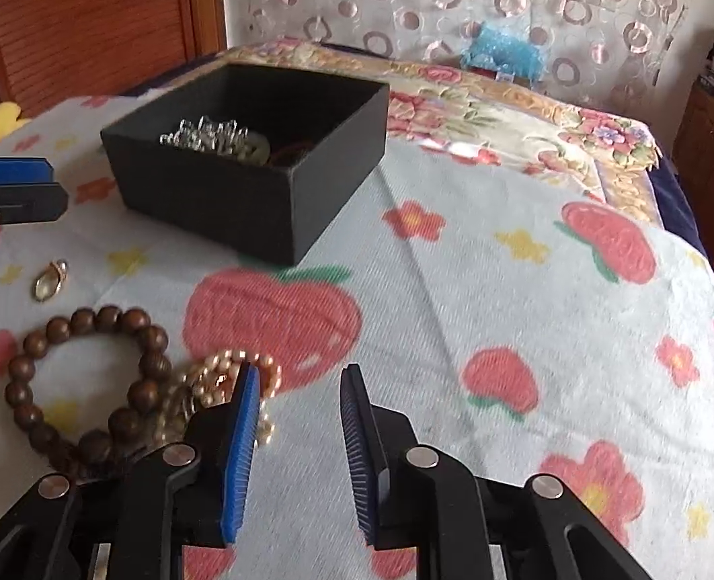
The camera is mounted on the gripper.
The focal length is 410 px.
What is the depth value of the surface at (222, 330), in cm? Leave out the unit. 17.4
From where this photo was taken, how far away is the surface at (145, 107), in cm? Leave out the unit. 21.0
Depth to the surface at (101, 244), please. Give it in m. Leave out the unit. 0.205
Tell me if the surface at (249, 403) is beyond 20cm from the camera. no
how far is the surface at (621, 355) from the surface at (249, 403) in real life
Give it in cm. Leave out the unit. 18.1
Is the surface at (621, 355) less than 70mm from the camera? no
